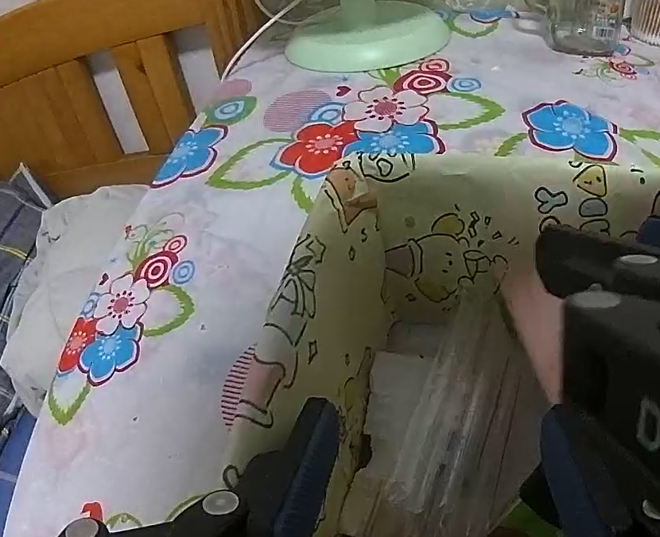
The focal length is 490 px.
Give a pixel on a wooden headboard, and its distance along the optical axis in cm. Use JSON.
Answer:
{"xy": [57, 79], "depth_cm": 64.8}

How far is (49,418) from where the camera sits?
0.233 m

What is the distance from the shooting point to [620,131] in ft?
1.037

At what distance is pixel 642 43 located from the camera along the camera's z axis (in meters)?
0.433

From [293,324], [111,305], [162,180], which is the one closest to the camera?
[293,324]

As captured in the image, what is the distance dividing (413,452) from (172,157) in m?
0.317

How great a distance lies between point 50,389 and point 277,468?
0.224 metres

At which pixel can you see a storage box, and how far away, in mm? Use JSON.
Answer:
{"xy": [351, 286], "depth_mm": 167}

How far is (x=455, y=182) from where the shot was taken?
15.9 cm

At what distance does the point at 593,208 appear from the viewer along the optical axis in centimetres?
15.1

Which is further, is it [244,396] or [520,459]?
[520,459]

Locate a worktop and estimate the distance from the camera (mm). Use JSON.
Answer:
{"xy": [510, 103], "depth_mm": 361}

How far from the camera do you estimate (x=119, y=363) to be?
9.89 inches

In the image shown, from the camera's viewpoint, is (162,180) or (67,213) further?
(67,213)

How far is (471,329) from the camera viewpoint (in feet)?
0.626

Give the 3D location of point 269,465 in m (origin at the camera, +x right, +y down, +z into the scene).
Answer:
(-0.013, 0.038, 0.091)

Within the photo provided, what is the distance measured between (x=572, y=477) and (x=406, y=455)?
0.288 feet

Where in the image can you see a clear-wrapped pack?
(455,429)

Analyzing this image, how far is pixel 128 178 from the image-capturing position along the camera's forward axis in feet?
2.593

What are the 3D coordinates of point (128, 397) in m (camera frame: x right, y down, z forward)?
(-0.108, 0.065, 0.235)

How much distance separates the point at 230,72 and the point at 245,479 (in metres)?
0.478
